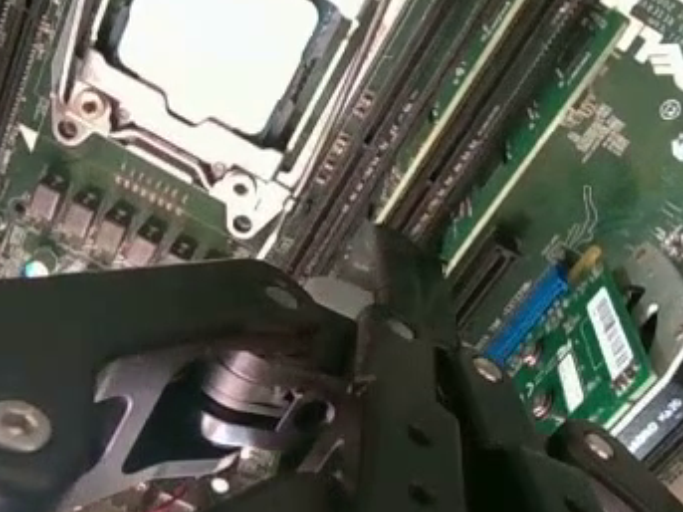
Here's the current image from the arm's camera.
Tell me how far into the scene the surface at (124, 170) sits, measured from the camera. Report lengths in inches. 9.1 inches
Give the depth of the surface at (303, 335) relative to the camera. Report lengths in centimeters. 12.4 centimeters
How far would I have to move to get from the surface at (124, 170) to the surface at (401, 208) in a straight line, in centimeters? 8.1 centimeters
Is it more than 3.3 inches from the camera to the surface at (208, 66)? yes
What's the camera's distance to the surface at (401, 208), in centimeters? 22.4 centimeters
